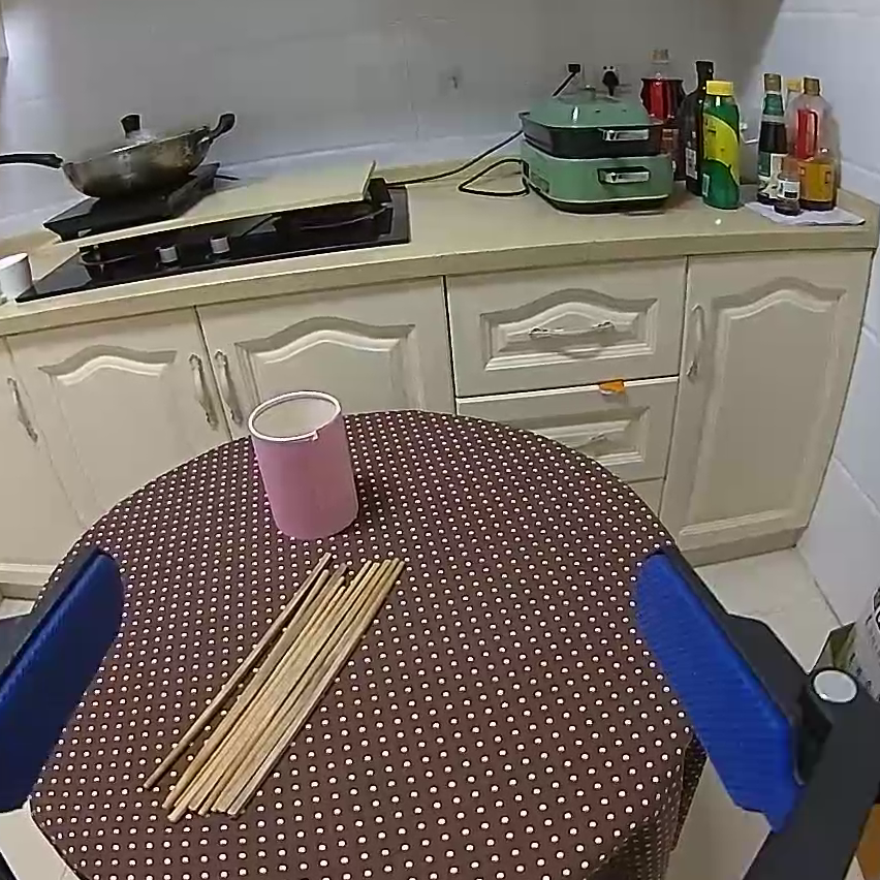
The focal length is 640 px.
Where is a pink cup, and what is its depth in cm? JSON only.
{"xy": [302, 449], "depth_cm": 50.8}
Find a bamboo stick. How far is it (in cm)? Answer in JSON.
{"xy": [307, 585], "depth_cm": 49.5}
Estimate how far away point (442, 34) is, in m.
1.28
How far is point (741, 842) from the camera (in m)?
0.68
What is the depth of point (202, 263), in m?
1.05
